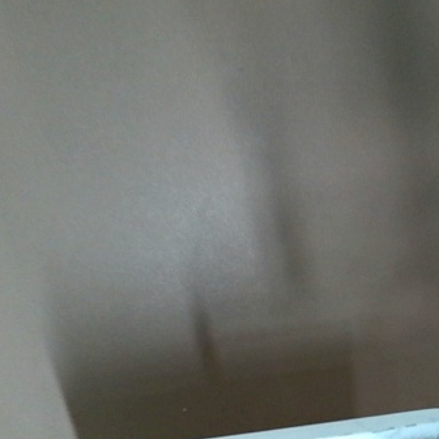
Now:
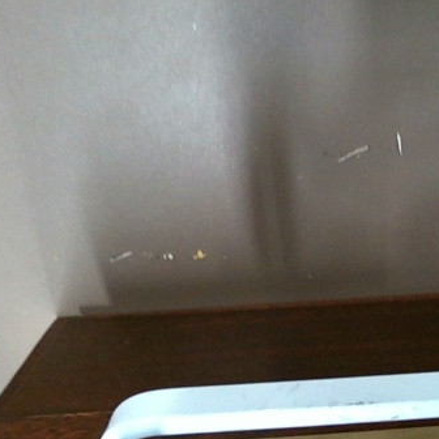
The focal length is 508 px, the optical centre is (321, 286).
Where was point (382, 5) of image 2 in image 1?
[317, 385]
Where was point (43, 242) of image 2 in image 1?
out of view
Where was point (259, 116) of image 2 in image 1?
out of view
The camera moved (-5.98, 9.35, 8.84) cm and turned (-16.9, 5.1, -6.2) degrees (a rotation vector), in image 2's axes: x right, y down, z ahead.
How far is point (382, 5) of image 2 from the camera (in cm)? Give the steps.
Same point in image 1: (317, 385)
Lens distortion: small
Corrected for the turn = (317, 385) rotated by (16.9, -5.1, 6.2) degrees = (269, 231)
Shift in y = 231 − 5 = 226 px
Pixels from centre = 231 − 286 = -55 px
Depth = (focal length × move down − pixels from centre × move ahead) ÷ shift = (508 × 9.35 − (-55) × 8.84) ÷ 226 = (4749.8 − (-486.2)) ÷ 226 = 5236 ÷ 226 = 23.2 cm
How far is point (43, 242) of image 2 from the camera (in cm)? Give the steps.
Same point in image 1: out of view, so can't triangulate
Estimated depth ≈ 28.0 cm
